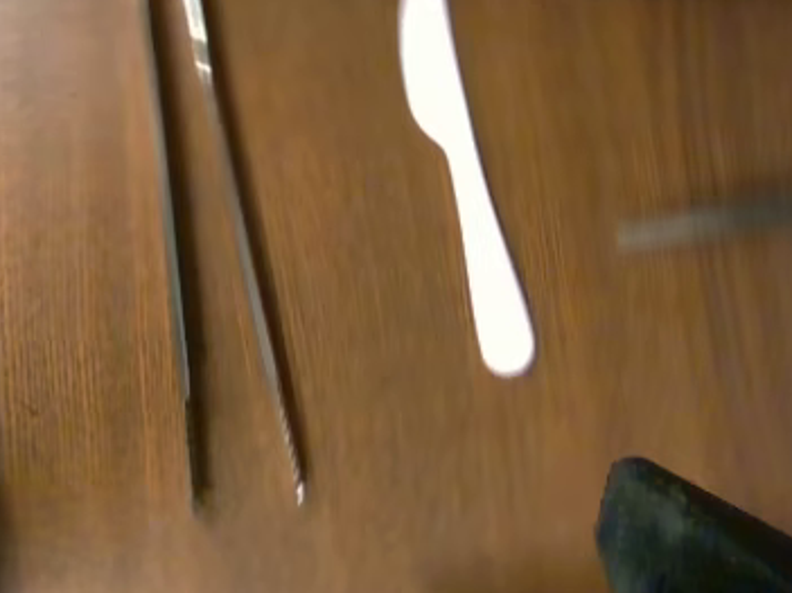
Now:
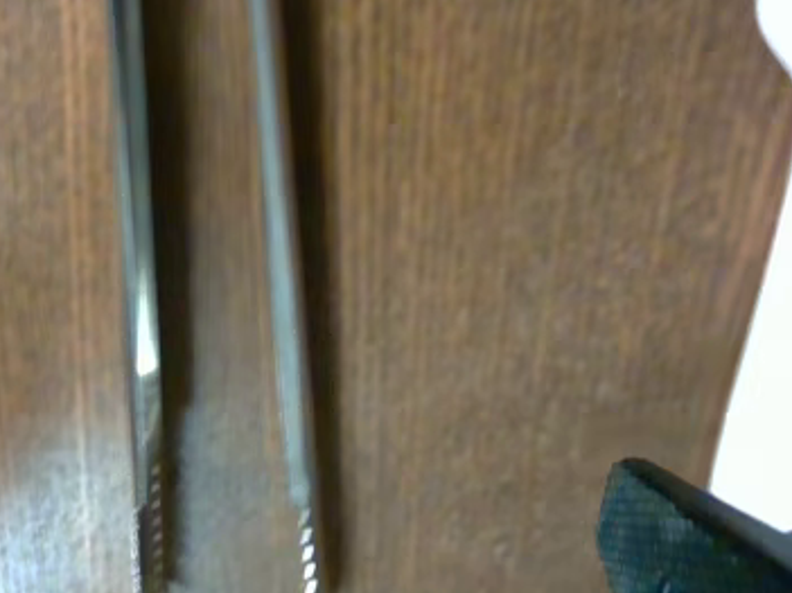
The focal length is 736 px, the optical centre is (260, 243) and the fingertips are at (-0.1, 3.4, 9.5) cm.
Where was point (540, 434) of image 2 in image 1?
[391, 342]
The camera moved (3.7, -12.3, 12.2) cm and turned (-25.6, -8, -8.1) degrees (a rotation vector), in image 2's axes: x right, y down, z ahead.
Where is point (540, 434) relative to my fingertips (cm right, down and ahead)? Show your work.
Same point in image 1: (391, 342)
Lens distortion: small
Corrected for the turn = (391, 342) rotated by (25.6, 8, 8.1) degrees = (517, 30)
Shift in y = 30 − 434 = -404 px
Pixels from centre = 30 − 243 = -213 px
Depth = (focal length × move down − pixels from centre × move ahead) ÷ shift = (736 × (-12.3) − (-213) × 12.2) ÷ (-404) = (-9052.8 − (-2598.6)) ÷ (-404) = -6454.2 ÷ (-404) = 16.0 cm
Right of the camera = (x − centre x) × depth ÷ focal length = (540 − 260) × 16.0 ÷ 736 = 6.1 cm
Down from the camera = (y − centre y) × depth ÷ focal length = (434 − 243) × 16.0 ÷ 736 = 4.2 cm
Offset = (right, down, depth) − fingertips = (6.1, 4.2, 16.0) − (-0.1, 3.4, 9.5) = (6.2, 0.8, 6.5) cm
Is that point where the fingertips would close? no
